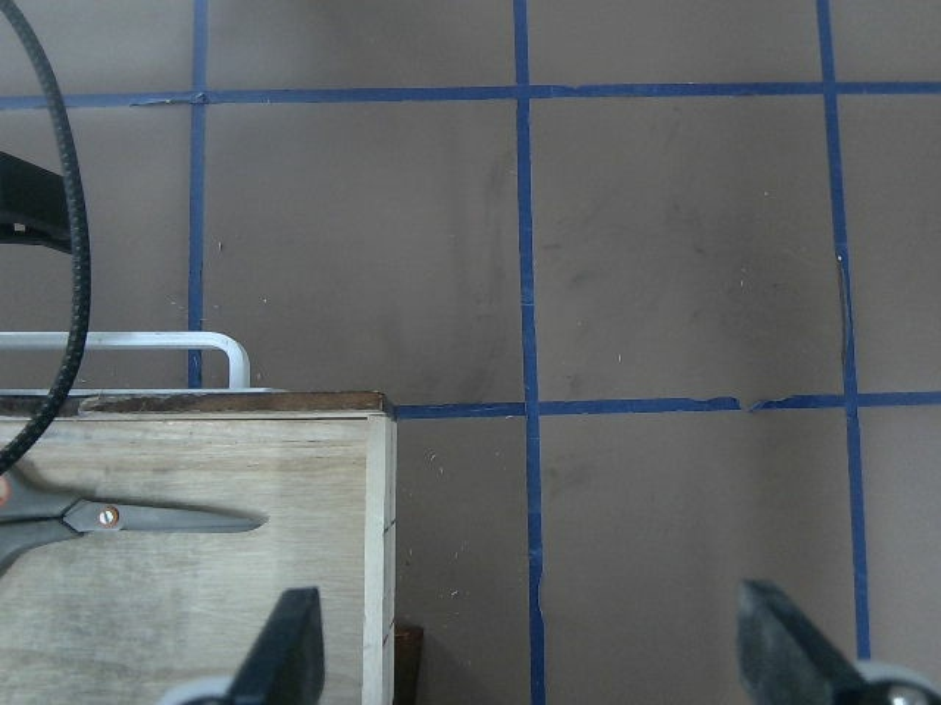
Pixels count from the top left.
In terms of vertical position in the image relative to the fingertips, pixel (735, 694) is further down.
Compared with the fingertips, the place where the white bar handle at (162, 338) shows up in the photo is higher.
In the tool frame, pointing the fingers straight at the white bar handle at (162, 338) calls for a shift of 0.175 m left and 0.046 m up.
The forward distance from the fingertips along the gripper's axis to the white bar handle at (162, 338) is 0.197 m.
